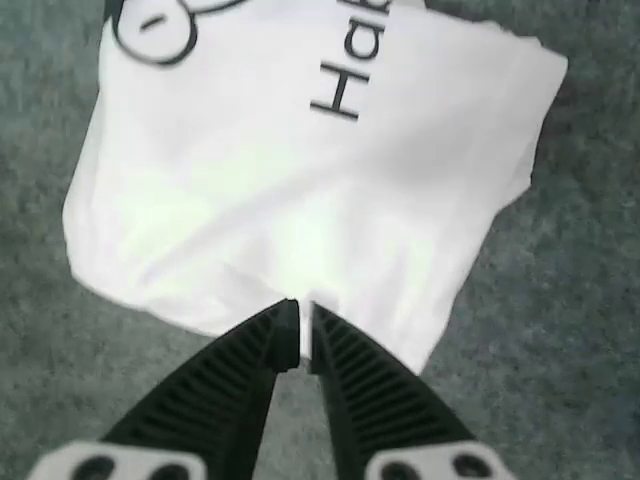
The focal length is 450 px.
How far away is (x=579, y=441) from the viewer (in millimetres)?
230

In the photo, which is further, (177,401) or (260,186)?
(260,186)

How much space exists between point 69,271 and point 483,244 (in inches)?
7.61

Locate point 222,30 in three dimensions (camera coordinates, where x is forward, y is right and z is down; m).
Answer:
(0.186, -0.039, -0.084)

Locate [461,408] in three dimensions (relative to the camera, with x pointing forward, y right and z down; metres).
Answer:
(0.228, 0.072, 0.086)

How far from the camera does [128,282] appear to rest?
0.674 feet

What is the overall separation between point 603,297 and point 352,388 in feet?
0.55

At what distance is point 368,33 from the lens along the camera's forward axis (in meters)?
0.18

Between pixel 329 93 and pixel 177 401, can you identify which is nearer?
pixel 177 401

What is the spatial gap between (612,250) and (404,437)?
0.17 meters

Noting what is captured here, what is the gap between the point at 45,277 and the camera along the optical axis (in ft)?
0.71

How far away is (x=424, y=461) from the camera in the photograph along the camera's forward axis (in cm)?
7.2

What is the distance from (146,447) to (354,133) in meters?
0.15

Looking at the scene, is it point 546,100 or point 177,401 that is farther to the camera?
point 546,100

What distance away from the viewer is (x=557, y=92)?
18.6cm

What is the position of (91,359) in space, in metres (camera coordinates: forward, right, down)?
(0.229, -0.113, 0.062)

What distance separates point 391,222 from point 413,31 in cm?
7.8

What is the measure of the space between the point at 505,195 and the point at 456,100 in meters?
0.05

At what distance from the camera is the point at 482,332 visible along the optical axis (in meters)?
0.22

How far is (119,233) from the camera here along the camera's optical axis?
0.663 ft

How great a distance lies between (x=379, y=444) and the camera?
3.17 inches
